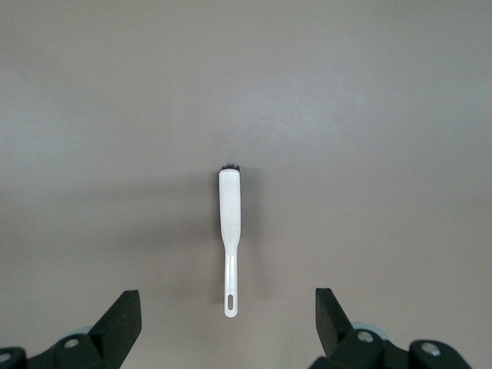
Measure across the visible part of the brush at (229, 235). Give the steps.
Actual size ≈ 28.9 cm
Edge pixels: (229, 168), (229, 317)
Size in pixels = 317 − 168 = 149 px
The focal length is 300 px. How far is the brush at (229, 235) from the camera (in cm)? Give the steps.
Depth = focal length × actual size / size in pixels = 300 × 28.9 / 149 = 58.2 cm
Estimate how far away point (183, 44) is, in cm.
55.8
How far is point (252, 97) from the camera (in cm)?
57.3
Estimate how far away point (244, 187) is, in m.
0.603
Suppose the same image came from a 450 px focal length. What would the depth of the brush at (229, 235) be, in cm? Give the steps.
Depth = focal length × actual size / size in pixels = 450 × 28.9 / 149 = 87.3 cm
